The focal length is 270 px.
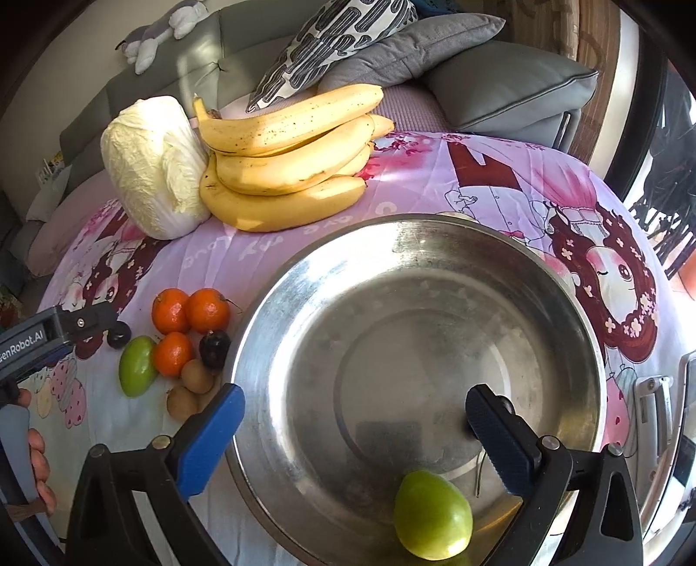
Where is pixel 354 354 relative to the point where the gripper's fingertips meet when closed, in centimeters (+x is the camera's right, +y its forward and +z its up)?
(0.0, 4.3, 0.6)

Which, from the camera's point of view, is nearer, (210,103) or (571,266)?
(571,266)

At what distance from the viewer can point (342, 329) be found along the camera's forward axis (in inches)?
7.14

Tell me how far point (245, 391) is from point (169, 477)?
9.7cm

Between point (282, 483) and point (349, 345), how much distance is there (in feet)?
0.323

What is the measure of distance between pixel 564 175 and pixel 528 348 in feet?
0.926

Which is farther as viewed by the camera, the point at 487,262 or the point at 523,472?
the point at 487,262

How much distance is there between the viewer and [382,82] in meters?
0.382

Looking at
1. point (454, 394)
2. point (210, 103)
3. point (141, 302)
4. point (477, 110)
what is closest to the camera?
point (454, 394)

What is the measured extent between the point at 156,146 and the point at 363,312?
23.0 cm

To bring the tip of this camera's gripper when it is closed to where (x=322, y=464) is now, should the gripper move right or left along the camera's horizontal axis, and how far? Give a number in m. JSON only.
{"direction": "left", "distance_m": 0.019}

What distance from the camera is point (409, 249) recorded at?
0.621 feet

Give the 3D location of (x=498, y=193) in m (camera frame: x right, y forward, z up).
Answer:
(0.154, 0.236, 0.120)

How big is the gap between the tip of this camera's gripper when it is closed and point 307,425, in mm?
51

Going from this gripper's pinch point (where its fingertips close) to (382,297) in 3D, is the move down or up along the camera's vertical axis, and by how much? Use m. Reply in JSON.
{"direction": "up", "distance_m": 0.043}

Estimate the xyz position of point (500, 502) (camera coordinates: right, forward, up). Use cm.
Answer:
(8.9, 11.0, -11.7)

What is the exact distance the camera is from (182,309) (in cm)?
18.3

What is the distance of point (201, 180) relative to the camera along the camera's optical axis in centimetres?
22.1

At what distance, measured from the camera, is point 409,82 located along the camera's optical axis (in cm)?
41.2

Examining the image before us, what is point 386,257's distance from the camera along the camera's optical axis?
192mm

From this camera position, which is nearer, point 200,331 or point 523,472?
point 523,472

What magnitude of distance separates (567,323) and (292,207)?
24.2 centimetres

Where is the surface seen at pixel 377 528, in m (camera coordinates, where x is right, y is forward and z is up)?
(0.014, 0.114, -0.127)

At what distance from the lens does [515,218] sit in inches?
8.41

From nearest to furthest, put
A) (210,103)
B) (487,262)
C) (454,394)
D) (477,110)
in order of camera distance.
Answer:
(454,394)
(487,262)
(477,110)
(210,103)

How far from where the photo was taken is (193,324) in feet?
0.575

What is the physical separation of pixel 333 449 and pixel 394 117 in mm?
474
